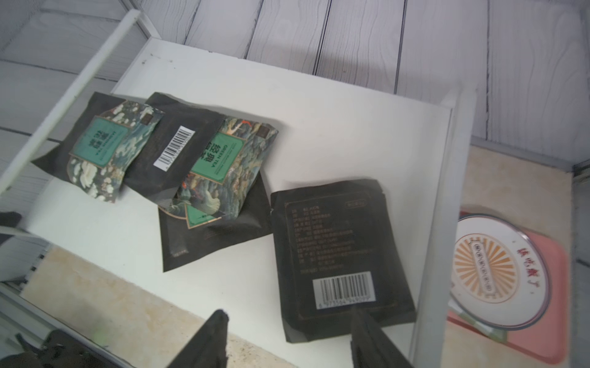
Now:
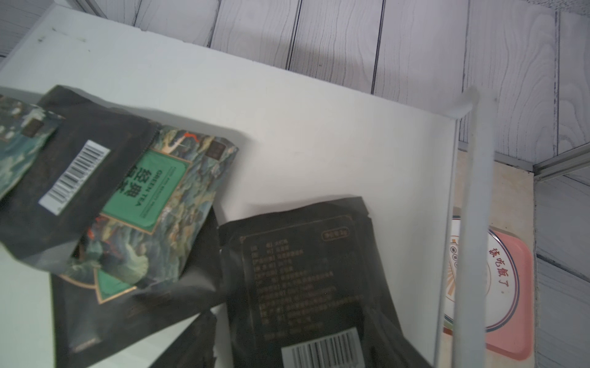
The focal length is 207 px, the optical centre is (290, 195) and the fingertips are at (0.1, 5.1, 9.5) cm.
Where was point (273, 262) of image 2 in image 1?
[308, 221]
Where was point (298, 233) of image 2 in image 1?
[327, 202]
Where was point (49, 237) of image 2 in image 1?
[162, 184]
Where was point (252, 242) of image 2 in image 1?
[293, 207]
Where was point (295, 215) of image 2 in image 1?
[324, 189]
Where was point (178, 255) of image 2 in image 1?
[238, 199]
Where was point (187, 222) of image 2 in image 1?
[244, 179]
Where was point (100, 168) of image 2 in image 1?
[190, 143]
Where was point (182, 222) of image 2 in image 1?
[240, 178]
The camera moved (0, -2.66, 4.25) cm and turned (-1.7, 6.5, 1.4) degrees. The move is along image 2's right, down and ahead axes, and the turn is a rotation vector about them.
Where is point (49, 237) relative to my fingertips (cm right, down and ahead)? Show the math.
Match in image 1: (162, 184)
Lens distortion: small
Corrected for the turn = (162, 184) rotated by (1.7, -6.5, -1.4) degrees = (126, 180)
Shift in x = 126 - 49 = 77 px
Pixels from centre = 126 - 290 = -164 px
Depth = (focal length * move right - pixels from centre * move ahead) / shift = (207 * 0 - (-164) * 4.25) / 77 = (0 - (-697)) / 77 = 697 / 77 = 9.1 cm
Right of the camera ~ -10.7 cm
Down from the camera ~ 1.7 cm
Offset = (right, down, depth) - fingertips = (-10.7, 1.7, 9.1) - (0.1, 5.1, 9.5) = (-10.8, -3.4, -0.4) cm
Between the fingers? no
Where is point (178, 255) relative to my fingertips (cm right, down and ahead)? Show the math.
Match in image 1: (238, 199)
Lens distortion: small
Corrected for the turn = (238, 199) rotated by (1.7, -6.5, -1.4) degrees = (212, 194)
Shift in y = 194 - 255 = -61 px
Pixels from centre = 194 - 195 = -1 px
Depth = (focal length * move down - pixels from centre * move ahead) / shift = (207 * (-2.66) - (-1) * 4.25) / (-61) = (-550.62 - (-4.25)) / (-61) = -546.37 / (-61) = 9.0 cm
Right of the camera ~ -4.9 cm
Down from the camera ~ 2.4 cm
Offset = (right, down, depth) - fingertips = (-4.9, 2.4, 9.0) - (0.1, 5.1, 9.5) = (-5.0, -2.7, -0.5) cm
Between the fingers? no
